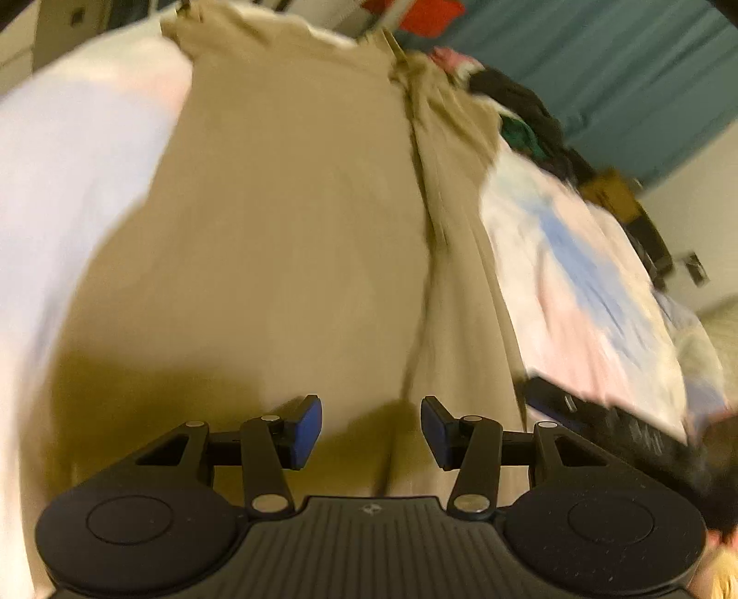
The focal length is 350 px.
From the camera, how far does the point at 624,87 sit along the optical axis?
1.035m

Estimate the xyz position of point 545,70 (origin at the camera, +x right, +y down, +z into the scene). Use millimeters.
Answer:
(785, -1165, 1106)

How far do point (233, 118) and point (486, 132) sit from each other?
1.166 feet

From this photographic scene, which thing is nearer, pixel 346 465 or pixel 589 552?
pixel 589 552

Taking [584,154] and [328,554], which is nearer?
[328,554]

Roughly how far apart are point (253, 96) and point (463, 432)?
0.309 meters

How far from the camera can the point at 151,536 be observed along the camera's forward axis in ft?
0.142

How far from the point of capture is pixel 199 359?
14.5cm

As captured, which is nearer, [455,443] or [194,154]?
[455,443]

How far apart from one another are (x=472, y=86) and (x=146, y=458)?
1.426 meters

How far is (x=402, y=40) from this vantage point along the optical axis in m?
1.105

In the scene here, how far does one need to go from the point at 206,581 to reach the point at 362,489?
0.118 meters

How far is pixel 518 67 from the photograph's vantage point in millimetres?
1130

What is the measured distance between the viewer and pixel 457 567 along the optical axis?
0.044 metres

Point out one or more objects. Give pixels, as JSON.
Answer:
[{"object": "tan garment", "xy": [286, 231]}]

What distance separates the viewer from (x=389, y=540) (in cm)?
5.1

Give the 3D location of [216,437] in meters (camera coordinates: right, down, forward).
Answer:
(-0.048, 0.035, 0.092)

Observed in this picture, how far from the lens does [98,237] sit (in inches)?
5.47
